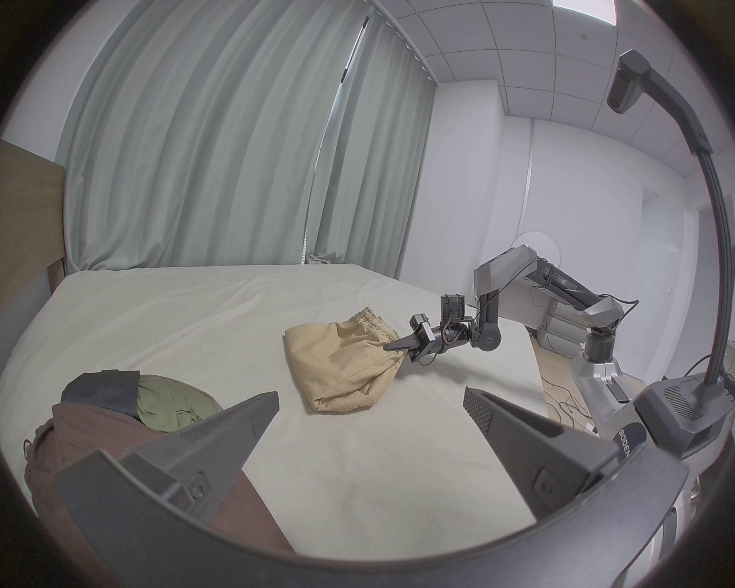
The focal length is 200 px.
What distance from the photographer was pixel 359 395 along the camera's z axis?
12.00 inches

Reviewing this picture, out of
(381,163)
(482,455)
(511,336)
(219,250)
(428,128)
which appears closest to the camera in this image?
(482,455)

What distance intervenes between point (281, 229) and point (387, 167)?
1.188 meters

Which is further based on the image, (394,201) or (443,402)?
(394,201)

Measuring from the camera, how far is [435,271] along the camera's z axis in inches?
87.75

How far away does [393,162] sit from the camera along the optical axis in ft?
5.653

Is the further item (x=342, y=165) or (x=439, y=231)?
(x=439, y=231)

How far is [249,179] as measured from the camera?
0.913 meters

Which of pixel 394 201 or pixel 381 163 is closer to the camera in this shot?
pixel 381 163

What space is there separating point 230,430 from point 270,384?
1.009 feet

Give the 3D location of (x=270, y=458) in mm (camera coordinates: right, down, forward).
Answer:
(-123, 209, 193)

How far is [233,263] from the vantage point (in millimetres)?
1041

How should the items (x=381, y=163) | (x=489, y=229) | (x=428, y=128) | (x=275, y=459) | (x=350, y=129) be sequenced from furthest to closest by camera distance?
(x=489, y=229) > (x=428, y=128) > (x=381, y=163) > (x=350, y=129) > (x=275, y=459)

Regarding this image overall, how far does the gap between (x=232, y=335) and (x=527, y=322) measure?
3054 millimetres

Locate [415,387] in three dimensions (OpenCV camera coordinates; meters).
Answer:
(0.102, 0.198, 0.390)

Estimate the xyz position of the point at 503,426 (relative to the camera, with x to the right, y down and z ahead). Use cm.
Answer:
(5.5, 5.3, 6.0)

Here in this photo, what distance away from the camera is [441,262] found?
2.175 metres

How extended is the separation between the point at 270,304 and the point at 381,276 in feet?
3.310

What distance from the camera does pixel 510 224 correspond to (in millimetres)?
2154

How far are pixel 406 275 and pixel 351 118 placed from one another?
173.5cm

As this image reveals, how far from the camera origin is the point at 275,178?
102.9 cm

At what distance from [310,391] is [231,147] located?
1.202 meters

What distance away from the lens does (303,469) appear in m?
0.191
